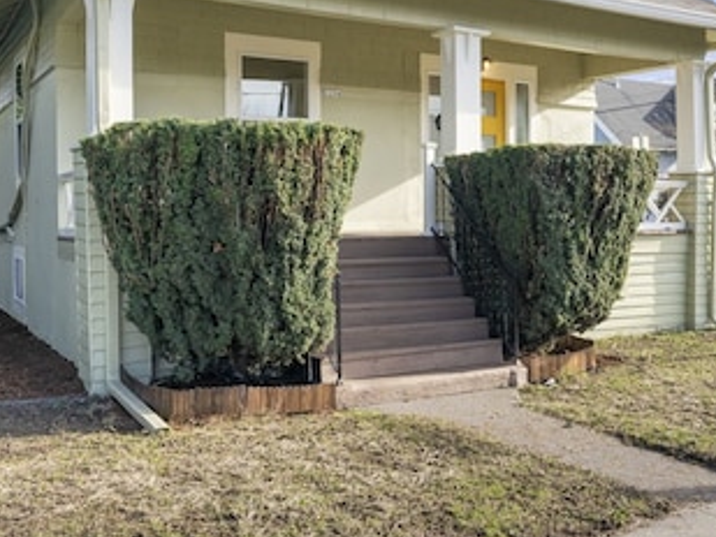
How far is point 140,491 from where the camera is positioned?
464 cm

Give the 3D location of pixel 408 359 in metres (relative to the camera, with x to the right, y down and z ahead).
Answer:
(0.42, 0.73, 7.02)

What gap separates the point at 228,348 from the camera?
6146 mm

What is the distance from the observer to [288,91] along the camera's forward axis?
376 inches

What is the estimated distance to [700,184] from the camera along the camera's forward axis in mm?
9595

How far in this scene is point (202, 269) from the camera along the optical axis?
5.97 m

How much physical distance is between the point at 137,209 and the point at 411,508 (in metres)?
2.94

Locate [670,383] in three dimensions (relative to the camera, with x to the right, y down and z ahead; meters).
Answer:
(2.59, 0.96, 6.92)

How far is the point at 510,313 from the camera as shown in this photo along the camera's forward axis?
24.1 ft

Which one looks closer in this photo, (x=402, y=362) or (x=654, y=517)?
(x=654, y=517)

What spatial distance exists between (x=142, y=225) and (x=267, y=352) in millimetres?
1195

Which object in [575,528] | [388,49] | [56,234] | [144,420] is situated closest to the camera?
[575,528]

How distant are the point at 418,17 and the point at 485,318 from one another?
2993 mm

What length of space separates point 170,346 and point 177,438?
0.78 m

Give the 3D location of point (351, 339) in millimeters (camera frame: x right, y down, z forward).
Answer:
(-37, 561, 7076)

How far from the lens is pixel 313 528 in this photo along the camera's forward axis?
4.02m

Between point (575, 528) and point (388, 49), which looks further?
point (388, 49)

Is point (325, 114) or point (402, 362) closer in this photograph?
point (402, 362)

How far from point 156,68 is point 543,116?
5.07 m

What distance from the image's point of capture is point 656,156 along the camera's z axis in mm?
7319

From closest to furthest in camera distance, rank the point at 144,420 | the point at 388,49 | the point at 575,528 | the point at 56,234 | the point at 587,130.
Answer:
the point at 575,528 < the point at 144,420 < the point at 56,234 < the point at 388,49 < the point at 587,130

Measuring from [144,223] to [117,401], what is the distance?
1565 mm

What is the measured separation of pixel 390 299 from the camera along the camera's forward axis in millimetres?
7698
